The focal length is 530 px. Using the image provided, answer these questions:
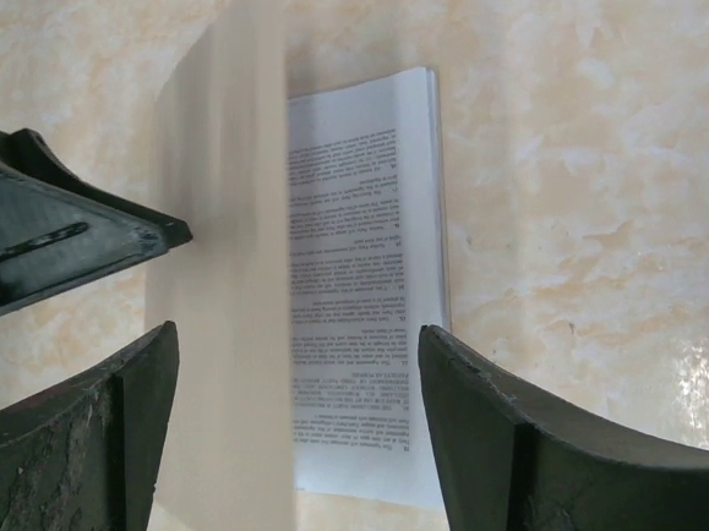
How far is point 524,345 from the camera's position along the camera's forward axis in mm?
347

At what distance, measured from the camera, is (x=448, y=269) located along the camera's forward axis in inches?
14.49

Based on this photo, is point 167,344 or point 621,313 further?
point 621,313

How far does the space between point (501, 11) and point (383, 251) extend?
0.619 feet

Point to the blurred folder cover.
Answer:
(221, 295)

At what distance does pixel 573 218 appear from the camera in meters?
0.347

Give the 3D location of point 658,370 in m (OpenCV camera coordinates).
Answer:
(0.176, 0.061, 0.322)

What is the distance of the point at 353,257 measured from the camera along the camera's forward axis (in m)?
0.391

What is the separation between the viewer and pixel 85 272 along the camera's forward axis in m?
0.222

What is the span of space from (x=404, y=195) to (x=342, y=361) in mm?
127

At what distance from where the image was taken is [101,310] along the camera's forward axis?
1.530 ft

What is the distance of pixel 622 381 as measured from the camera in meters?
0.327

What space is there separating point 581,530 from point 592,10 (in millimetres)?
379

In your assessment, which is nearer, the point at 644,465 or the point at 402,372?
the point at 644,465

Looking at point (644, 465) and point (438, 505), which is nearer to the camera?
point (644, 465)

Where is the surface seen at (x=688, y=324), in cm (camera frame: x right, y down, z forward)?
(19.2, 3.4, 32.0)

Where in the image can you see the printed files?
[361,283]

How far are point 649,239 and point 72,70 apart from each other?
1.759 feet

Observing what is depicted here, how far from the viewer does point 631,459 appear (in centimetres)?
6.4
